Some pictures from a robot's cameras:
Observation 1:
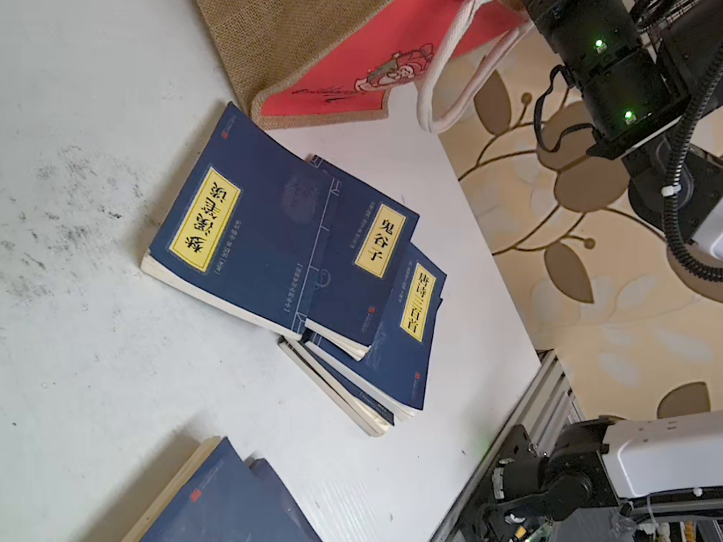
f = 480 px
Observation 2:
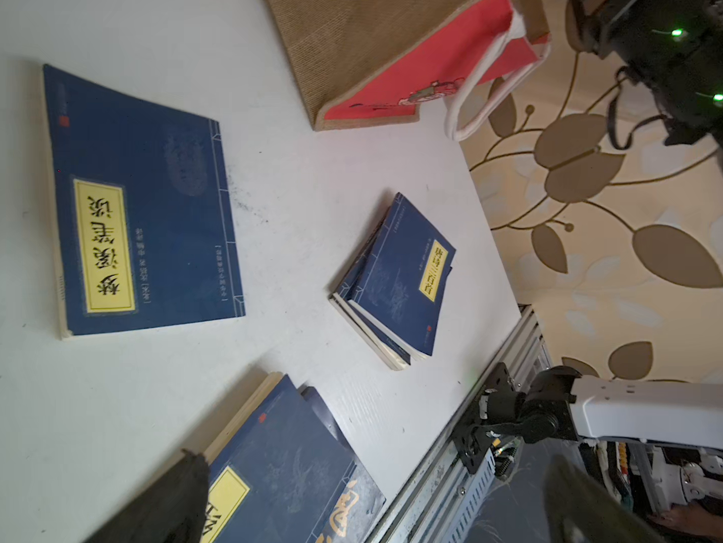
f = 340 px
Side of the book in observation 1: left.
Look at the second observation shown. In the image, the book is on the left.
